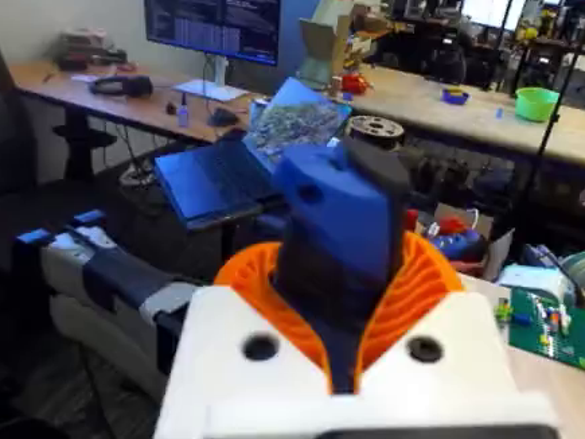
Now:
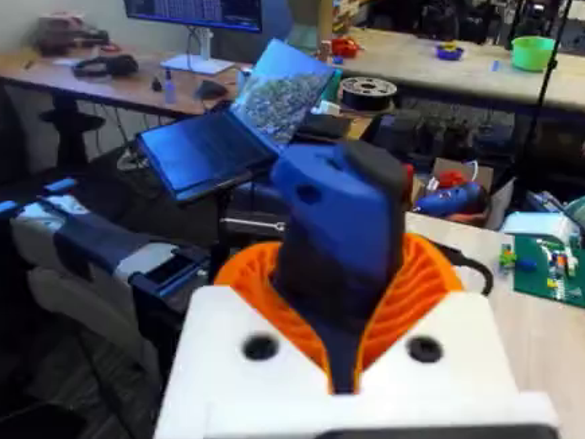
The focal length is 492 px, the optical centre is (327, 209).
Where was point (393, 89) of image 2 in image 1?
[400, 130]
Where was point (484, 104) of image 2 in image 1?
[486, 149]
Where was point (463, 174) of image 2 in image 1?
[463, 221]
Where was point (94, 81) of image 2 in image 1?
[110, 99]
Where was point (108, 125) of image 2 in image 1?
[118, 143]
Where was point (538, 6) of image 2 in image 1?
[543, 59]
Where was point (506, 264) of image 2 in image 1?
[502, 318]
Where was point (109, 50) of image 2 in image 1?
[126, 70]
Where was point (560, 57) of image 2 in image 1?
[562, 110]
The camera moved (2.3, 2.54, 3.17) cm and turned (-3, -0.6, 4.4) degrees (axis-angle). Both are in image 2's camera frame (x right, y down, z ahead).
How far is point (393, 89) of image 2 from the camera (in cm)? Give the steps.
In image 1: (400, 130)
Lens distortion: small
With the camera's turn undone = (400, 130) rotated by (3, 0.6, -4.4) degrees = (399, 98)
Disparity in y = 98 − 89 = 9 px, too small to triangulate
Depth ≈ 170.7 cm
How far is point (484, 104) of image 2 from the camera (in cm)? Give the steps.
In image 1: (486, 149)
Lens distortion: small
With the camera's turn undone = (486, 149) rotated by (3, 0.6, -4.4) degrees = (487, 110)
Disparity in y = 110 − 104 = 6 px, too small to triangulate
Depth ≈ 206.0 cm
